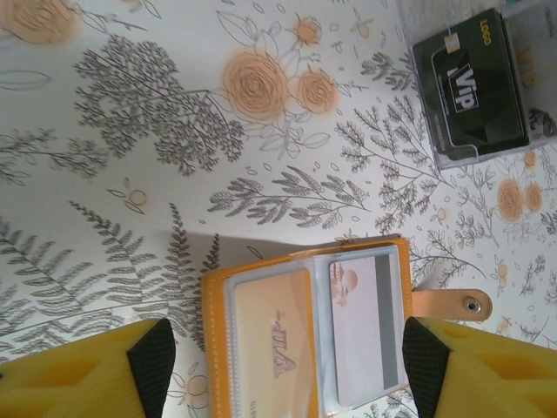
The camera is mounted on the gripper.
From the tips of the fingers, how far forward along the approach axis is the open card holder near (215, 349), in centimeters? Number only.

4.4

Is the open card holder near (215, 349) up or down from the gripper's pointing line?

down

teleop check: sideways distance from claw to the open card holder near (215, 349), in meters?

left: 0.033

